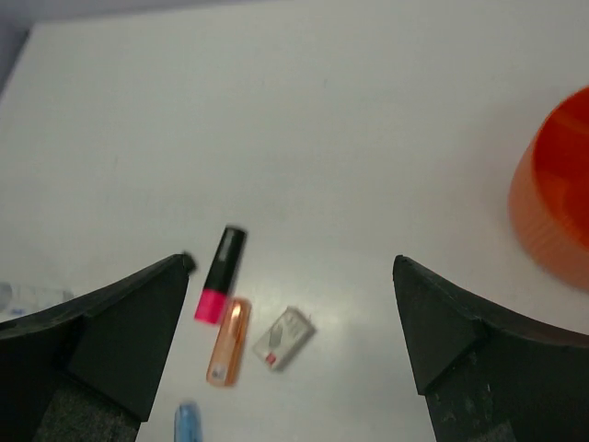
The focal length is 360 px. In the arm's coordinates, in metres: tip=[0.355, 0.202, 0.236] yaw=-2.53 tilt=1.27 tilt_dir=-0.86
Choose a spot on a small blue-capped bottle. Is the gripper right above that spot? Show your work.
Small blue-capped bottle: pixel (187, 421)
Spot straight below the gripper: (366, 320)
Error right in the picture ≈ -0.175 m
Error up in the picture ≈ -0.091 m
Picture right, in the arm's axes = (cos(yaw), sin(yaw)) = (cos(-2.53), sin(-2.53)) = (-0.819, -0.574)
Picture up, in the arm's axes = (-sin(yaw), cos(yaw)) = (0.574, -0.819)
Move = error right · picture right + error up · picture up = -0.175 · (-0.819, -0.574) + (-0.091) · (0.574, -0.819) = (0.091, 0.175) m
New position = tip + move = (0.355, 0.202) + (0.091, 0.175) = (0.446, 0.377) m
Length of the move = √(0.091² + 0.175²) = 0.197 m
Lined up (within 0.02 m)? 0.197 ≥ 0.02, so no
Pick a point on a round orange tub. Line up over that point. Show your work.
Round orange tub: pixel (550, 151)
Spot straight below the gripper: (366, 320)
Error right in the picture ≈ 0.160 m
Error up in the picture ≈ 0.114 m
Picture right, in the arm's axes = (cos(yaw), sin(yaw)) = (cos(-2.53), sin(-2.53)) = (-0.819, -0.574)
Picture up, in the arm's axes = (-sin(yaw), cos(yaw)) = (0.574, -0.819)
Move = error right · picture right + error up · picture up = 0.160 · (-0.819, -0.574) + 0.114 · (0.574, -0.819) = (-0.066, -0.185) m
New position = tip + move = (0.355, 0.202) + (-0.066, -0.185) = (0.289, 0.017) m
Length of the move = √((-0.066)² + (-0.185)²) = 0.196 m
Lined up to begin with (within 0.02 m)? 0.196 ≥ 0.02, so no
